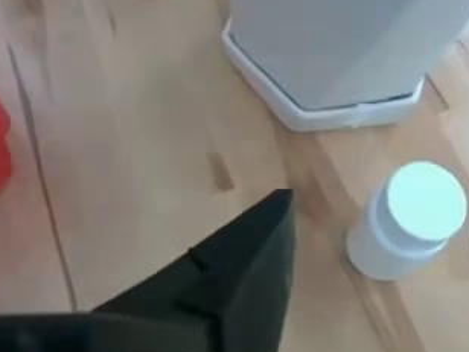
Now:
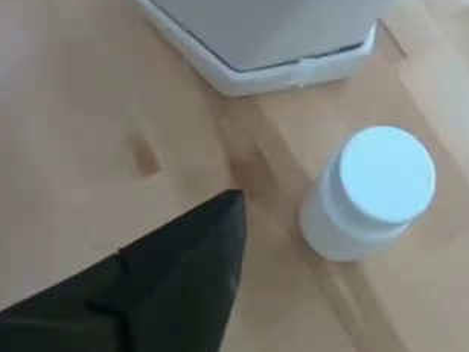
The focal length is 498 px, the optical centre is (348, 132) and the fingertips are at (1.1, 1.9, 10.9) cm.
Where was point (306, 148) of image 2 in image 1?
[357, 180]
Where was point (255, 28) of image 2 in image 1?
[324, 75]
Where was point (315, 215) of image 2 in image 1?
[361, 237]
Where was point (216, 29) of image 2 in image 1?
[292, 74]
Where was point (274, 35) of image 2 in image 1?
[337, 83]
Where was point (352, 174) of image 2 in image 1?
[396, 198]
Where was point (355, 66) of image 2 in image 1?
[403, 113]
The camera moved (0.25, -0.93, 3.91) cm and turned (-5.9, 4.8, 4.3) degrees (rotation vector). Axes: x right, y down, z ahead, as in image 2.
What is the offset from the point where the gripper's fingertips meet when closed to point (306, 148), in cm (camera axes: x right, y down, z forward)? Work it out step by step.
Same point in image 1: (357, 180)
Lens distortion: small
Without the rotation = (357, 180) rotated by (5.9, -4.8, -4.3) degrees = (317, 129)
Shift in y = 129 − 148 = -19 px
Pixels from centre = 129 − 132 = -3 px
Depth = (focal length × move down − pixels from centre × move ahead) ÷ shift = (498 × (-0.93) − (-3) × 3.91) ÷ (-19) = (-463.14 − (-11.73)) ÷ (-19) = -451.41 ÷ (-19) = 23.8 cm
Right of the camera = (x − centre x) × depth ÷ focal length = (306 − 348) × 23.8 ÷ 498 = -2.0 cm
Down from the camera = (y − centre y) × depth ÷ focal length = (148 − 132) × 23.8 ÷ 498 = 0.8 cm
Offset = (right, down, depth) − fingertips = (-2.0, 0.8, 23.8) − (1.1, 1.9, 10.9) = (-3.1, -1.1, 12.9) cm
Would the fingertips close on that exact spot? no
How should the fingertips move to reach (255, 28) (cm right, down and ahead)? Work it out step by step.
Same point in image 1: (324, 75)
Lens distortion: small
Without the rotation = (324, 75) rotated by (5.9, -4.8, -4.3) degrees = (275, 25)
Shift in x = 275 − 255 = 20 px
Pixels from centre = 275 − 348 = -73 px
Depth = (focal length × move right − pixels from centre × move ahead) ÷ shift = (498 × 0.25 − (-73) × 3.91) ÷ 20 = (124.5 − (-285.43)) ÷ 20 = 409.93 ÷ 20 = 20.5 cm
Right of the camera = (x − centre x) × depth ÷ focal length = (255 − 348) × 20.5 ÷ 498 = -3.8 cm
Down from the camera = (y − centre y) × depth ÷ focal length = (28 − 132) × 20.5 ÷ 498 = -4.3 cm
Offset = (right, down, depth) − fingertips = (-3.8, -4.3, 20.5) − (1.1, 1.9, 10.9) = (-4.9, -6.2, 9.6) cm
Would the fingertips close on that exact spot? no
